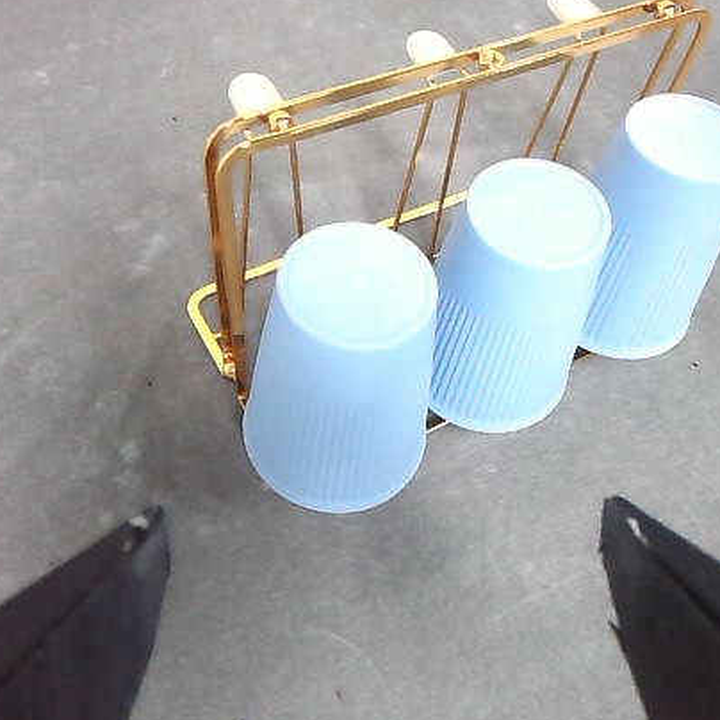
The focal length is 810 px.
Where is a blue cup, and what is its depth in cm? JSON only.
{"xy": [672, 171], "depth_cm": 33.1}
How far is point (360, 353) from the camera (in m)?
0.269
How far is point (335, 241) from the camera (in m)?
0.289
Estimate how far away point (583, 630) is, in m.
0.382
